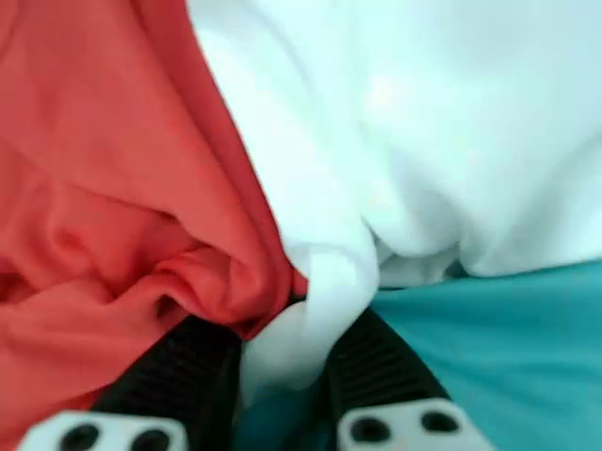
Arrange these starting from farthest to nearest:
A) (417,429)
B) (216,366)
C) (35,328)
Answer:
1. (35,328)
2. (216,366)
3. (417,429)

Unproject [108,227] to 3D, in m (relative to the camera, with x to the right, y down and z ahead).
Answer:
(-0.046, 0.002, 0.110)

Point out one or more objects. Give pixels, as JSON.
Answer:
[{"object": "red shirt", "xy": [95, 188]}, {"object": "teal shirt", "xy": [508, 348]}, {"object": "white shirt", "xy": [422, 121]}]

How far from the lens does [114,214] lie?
11.0cm

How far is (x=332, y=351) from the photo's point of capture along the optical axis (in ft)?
0.320

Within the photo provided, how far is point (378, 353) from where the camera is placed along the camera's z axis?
3.72 inches

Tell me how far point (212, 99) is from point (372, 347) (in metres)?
0.067

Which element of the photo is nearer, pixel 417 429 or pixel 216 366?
pixel 417 429

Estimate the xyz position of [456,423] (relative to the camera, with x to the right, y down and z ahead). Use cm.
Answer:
(2.9, 3.5, 7.5)

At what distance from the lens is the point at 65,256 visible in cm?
11.3

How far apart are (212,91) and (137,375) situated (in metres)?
0.064

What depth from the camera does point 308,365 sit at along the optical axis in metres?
0.102

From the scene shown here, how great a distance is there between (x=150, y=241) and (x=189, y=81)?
4.2cm

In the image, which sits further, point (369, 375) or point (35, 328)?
point (35, 328)

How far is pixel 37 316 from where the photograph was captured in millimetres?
113

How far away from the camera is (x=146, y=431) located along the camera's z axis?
7.2cm

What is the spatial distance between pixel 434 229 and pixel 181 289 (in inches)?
2.52

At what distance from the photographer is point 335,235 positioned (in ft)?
0.329
